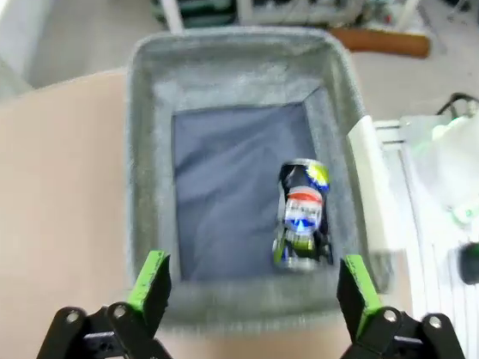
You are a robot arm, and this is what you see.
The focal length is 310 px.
width of the can @ 302,246 in scene (inches): 2
the can @ 302,246 distance to camera (inches): 11
the can @ 302,246 span (inches): 4
